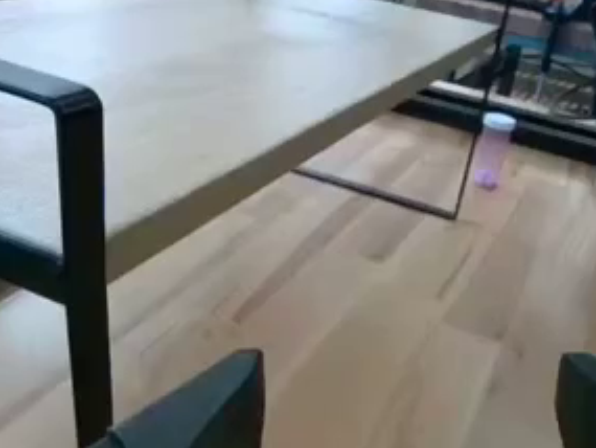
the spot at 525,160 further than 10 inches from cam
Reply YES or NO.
YES
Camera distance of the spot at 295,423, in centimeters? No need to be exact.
Estimated at 31 centimeters.
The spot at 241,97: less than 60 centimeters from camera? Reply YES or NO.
YES
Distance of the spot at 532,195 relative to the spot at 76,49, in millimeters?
I'd say 427 millimeters.
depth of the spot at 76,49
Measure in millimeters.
Depth: 271 millimeters.
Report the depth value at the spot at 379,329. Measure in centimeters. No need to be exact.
Around 38 centimeters.
